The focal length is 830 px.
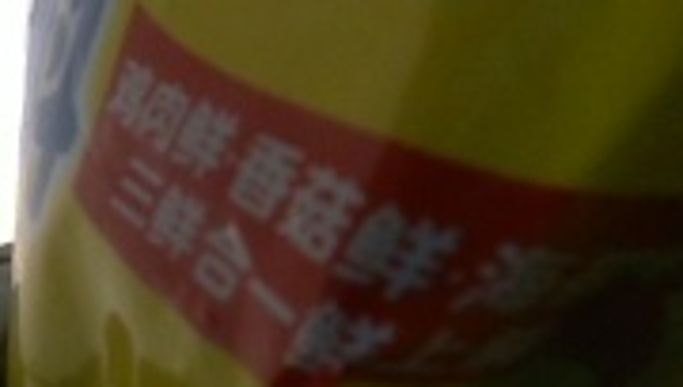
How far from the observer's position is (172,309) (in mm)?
57

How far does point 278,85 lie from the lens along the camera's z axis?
0.051 meters

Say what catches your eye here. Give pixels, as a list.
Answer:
- yellow bag [506,225]

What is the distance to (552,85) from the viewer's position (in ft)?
0.157

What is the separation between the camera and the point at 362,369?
0.180ft

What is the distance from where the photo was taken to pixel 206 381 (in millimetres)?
57

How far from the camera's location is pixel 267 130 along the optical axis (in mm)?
51
